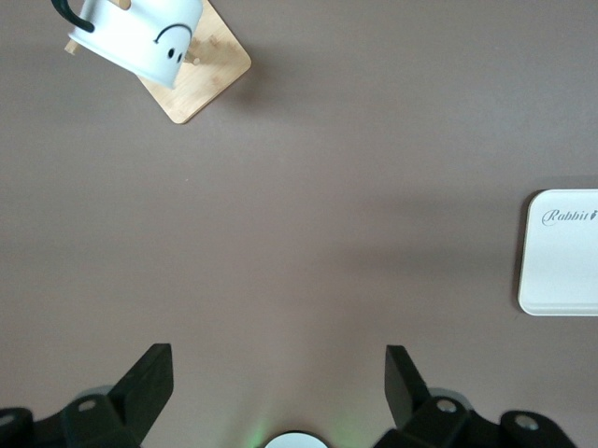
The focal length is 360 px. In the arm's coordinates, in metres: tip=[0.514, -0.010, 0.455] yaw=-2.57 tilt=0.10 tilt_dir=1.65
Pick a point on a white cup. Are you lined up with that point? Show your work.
White cup: at (144, 37)
Going straight down, the gripper lands at: (308, 217)
Error right in the image ≈ -0.119 m
Error up in the image ≈ 0.192 m
Image right, in the arm's axes = (cos(yaw), sin(yaw)) = (cos(-2.57), sin(-2.57)) = (-0.841, -0.541)
Image up, in the arm's axes = (-sin(yaw), cos(yaw)) = (0.541, -0.841)
Move = error right * image right + error up * image up = -0.119 * (-0.841, -0.541) + 0.192 * (0.541, -0.841) = (0.204, -0.097) m
Target = tip + move = (0.514, -0.010) + (0.204, -0.097) = (0.718, -0.107) m
Length of the move = sqrt(0.204^2 + (-0.097)^2) = 0.226 m
Lined up (within 0.02 m)? 0.226 >= 0.02, so no
